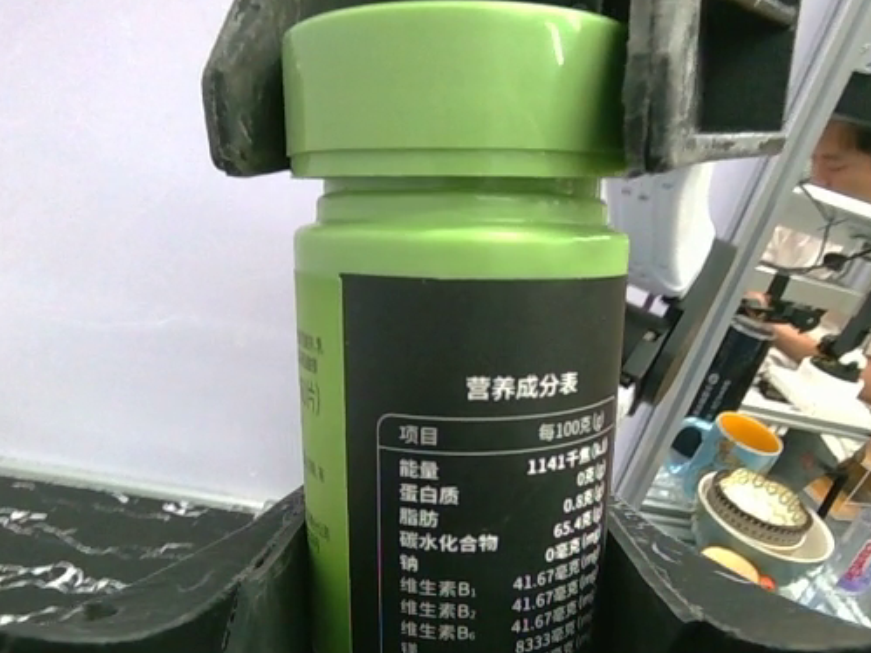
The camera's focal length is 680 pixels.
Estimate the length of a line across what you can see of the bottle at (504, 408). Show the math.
Physical size ≈ 4.6 cm
Opposite edges: (303, 412), (615, 406)
Size in pixels = √((615 − 303)² + (412 − 406)²) = 312 px
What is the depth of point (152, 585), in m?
0.086
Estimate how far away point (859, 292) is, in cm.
78.6
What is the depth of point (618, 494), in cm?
77.5
